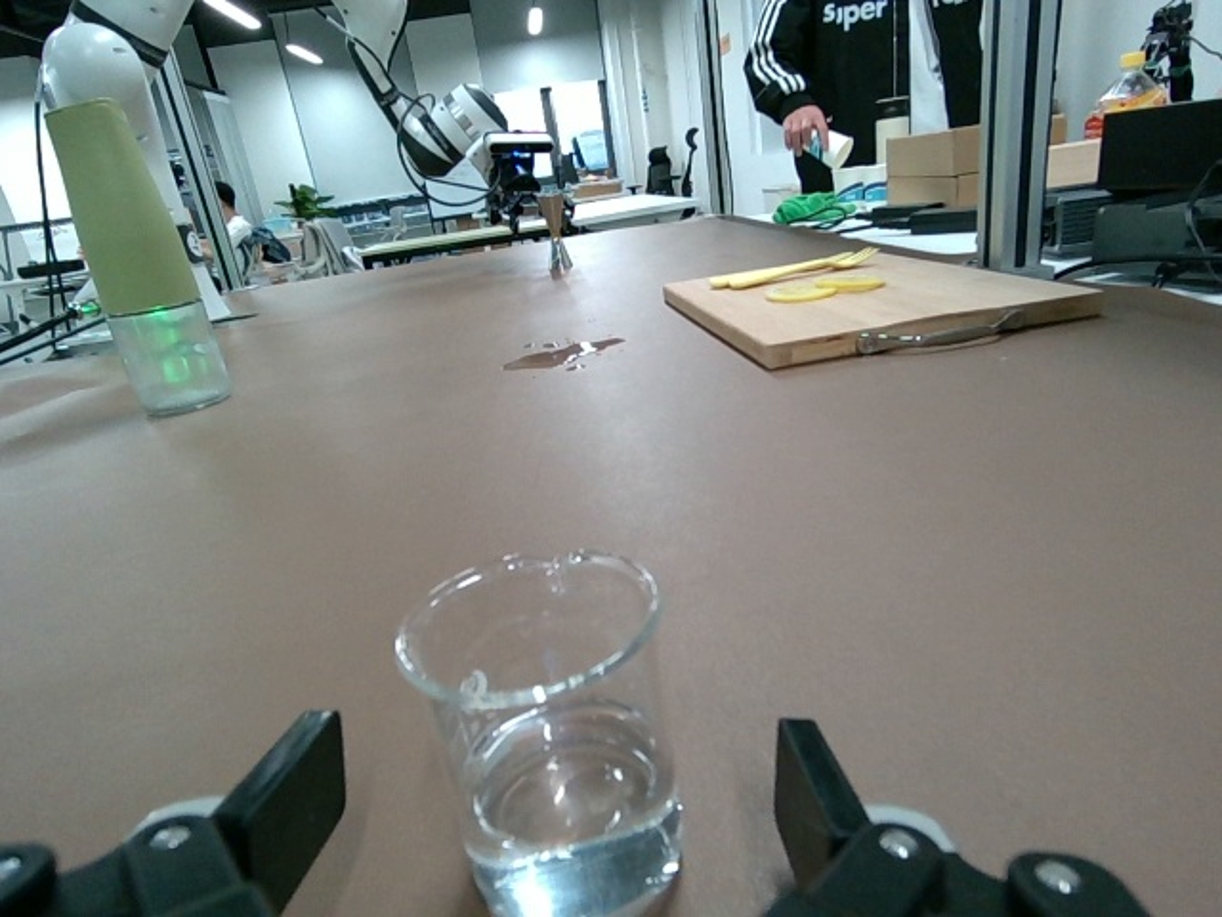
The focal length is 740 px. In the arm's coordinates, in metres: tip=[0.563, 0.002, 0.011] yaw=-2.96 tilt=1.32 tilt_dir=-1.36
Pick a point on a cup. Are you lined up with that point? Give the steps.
Cup: pixel (527, 650)
Where the gripper would land, going straight down: (576, 772)
Gap right in the picture: about -0.018 m
Gap up in the picture: about 0.056 m
Picture right, in the arm's axes = (cos(yaw), sin(yaw)) = (cos(-2.96), sin(-2.96)) = (-0.984, -0.181)
Picture up, in the arm's axes = (-sin(yaw), cos(yaw)) = (0.181, -0.984)
Move = gap right * picture right + gap up * picture up = -0.018 * (-0.984, -0.181) + 0.056 * (0.181, -0.984) = (0.028, -0.052) m
New position = tip + move = (0.563, 0.002) + (0.028, -0.052) = (0.591, -0.050) m
Length of the move = sqrt(0.028^2 + (-0.052)^2) = 0.059 m
Lined up (within 0.02 m)? 0.059 >= 0.02, so no
